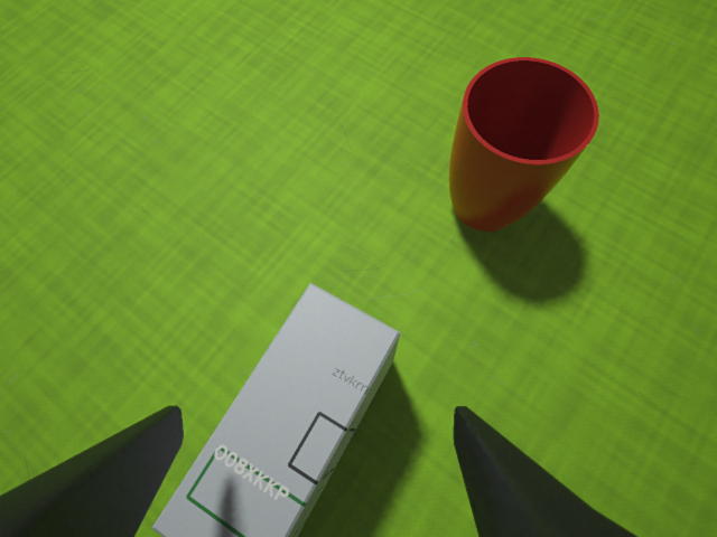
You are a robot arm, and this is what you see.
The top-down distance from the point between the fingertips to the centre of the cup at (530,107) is 0.121 meters.
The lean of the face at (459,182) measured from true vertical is 5 degrees.
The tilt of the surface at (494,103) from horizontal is 88 degrees.
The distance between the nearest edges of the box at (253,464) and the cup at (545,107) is 0.065 meters.
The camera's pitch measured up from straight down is 21 degrees.
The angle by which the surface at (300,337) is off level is 0 degrees.
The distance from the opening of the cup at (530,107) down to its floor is 0.058 meters.
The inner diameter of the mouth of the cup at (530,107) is 0.042 meters.
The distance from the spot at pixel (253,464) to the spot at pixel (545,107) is 0.162 meters.
